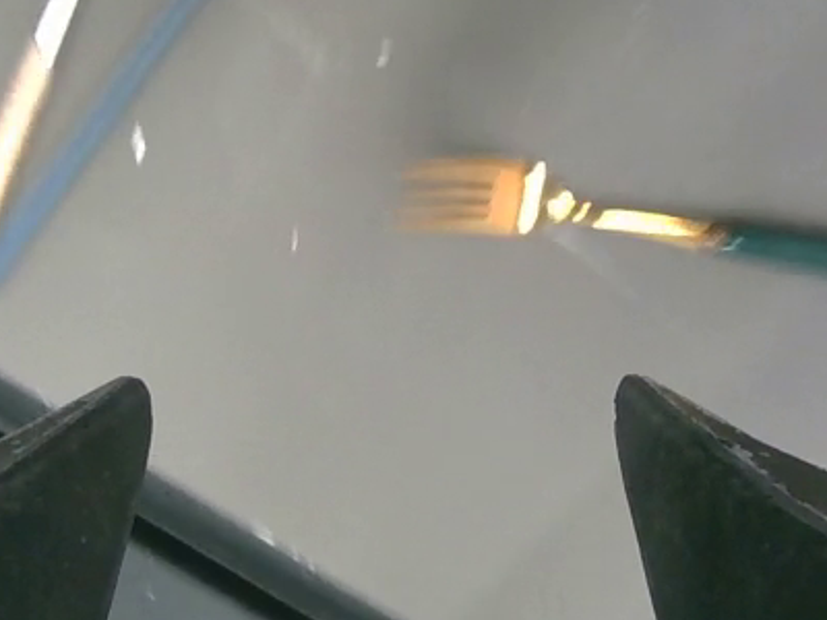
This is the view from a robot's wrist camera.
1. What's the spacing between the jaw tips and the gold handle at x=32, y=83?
192 millimeters away.
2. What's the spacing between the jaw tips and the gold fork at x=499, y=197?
139 millimeters away.
